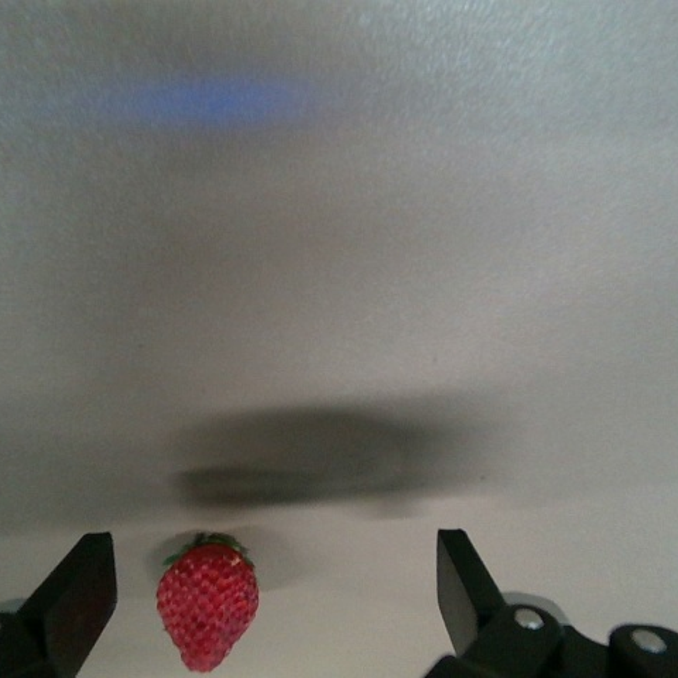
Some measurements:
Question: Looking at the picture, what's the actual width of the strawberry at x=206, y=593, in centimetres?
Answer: My estimate is 2.9 cm.

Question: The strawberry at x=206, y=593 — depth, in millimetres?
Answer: 158 mm.

